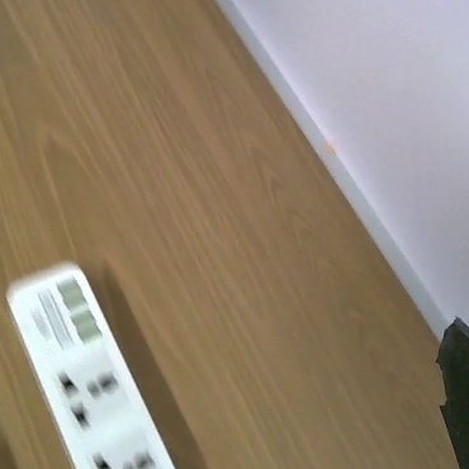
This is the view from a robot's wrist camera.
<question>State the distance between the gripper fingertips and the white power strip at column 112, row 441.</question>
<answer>Measured from the fingertips, the white power strip is 224 mm away.</answer>
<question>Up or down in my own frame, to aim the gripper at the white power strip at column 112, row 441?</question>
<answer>In the gripper's frame, the vertical direction toward the white power strip at column 112, row 441 is down.</answer>
